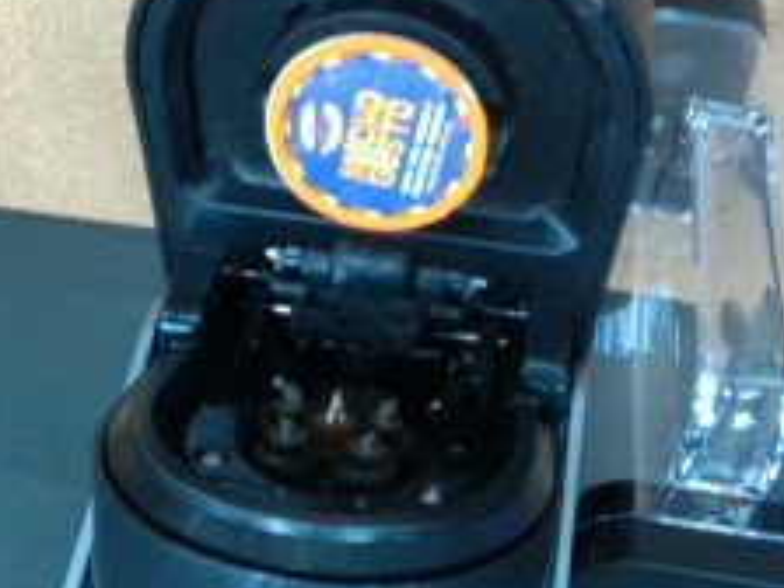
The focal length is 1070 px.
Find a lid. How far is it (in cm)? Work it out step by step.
Pixel: (428, 85)
Endpoints: (131, 45), (639, 162)
Size in pixels = sqrt((639 - 131)**2 + (162 - 45)**2) = 521 px
Physical size ~ 11.7 cm
Depth = focal length * physical size / size in pixels = 1070 * 11.7 / 521 = 24.0 cm
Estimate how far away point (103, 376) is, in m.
0.617
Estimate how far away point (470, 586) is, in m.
0.208
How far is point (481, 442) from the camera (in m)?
0.265
